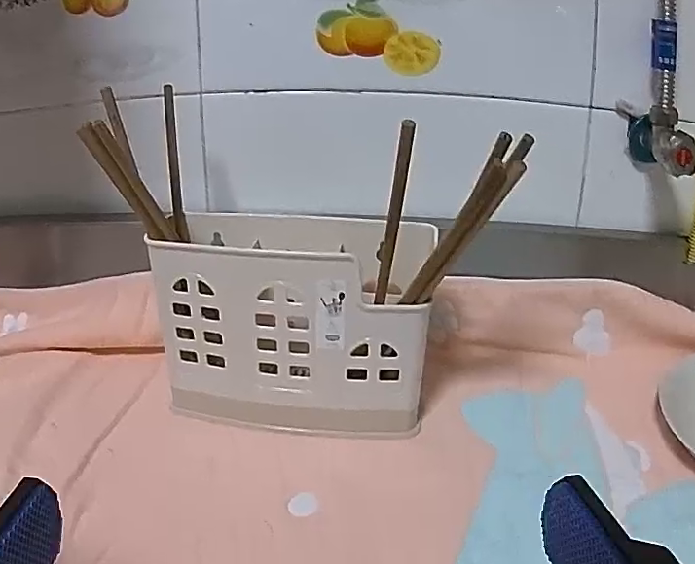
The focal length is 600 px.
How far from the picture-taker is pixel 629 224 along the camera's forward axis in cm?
50.6

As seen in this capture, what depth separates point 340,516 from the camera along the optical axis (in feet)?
1.159

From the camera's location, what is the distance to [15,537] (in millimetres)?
84

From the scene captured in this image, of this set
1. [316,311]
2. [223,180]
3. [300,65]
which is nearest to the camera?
[316,311]

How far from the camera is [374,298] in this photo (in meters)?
0.399

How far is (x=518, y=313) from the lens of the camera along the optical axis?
0.508 metres

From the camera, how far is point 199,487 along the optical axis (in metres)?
0.370

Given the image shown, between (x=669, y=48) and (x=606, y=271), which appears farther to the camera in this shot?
(x=606, y=271)

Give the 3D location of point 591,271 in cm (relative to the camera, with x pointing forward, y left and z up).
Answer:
(50.0, -21.6, 1.1)

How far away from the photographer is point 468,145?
0.489m

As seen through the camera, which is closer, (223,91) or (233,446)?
(233,446)

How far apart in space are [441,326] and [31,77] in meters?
0.439

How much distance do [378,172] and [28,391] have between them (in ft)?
1.152

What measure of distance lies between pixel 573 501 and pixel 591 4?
0.454 metres

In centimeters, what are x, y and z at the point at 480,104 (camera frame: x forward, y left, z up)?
(47.3, -11.1, 14.7)

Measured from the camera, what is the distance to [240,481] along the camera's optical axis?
1.239ft

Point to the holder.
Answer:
[295, 340]

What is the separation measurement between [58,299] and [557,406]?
459 millimetres
